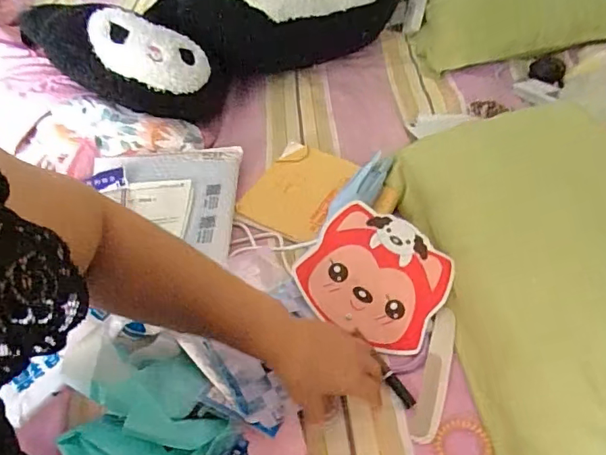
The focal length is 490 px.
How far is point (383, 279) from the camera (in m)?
0.568
